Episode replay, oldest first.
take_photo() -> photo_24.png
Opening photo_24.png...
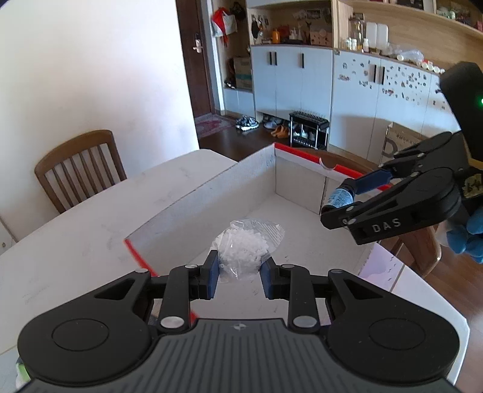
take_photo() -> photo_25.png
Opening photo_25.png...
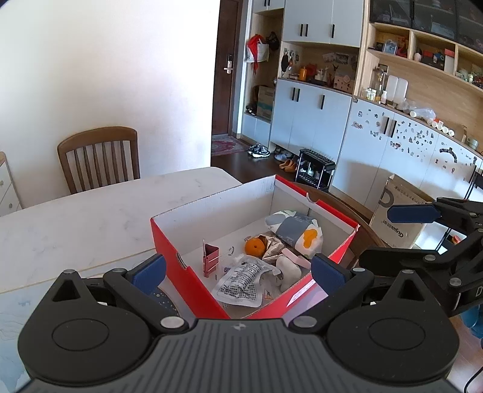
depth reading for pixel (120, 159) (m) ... 1.069
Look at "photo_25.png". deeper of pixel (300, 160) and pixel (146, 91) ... pixel (300, 160)
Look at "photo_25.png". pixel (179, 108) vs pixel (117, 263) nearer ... pixel (117, 263)
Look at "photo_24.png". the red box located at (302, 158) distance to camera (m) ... 0.328
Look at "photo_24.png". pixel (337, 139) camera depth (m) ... 1.756
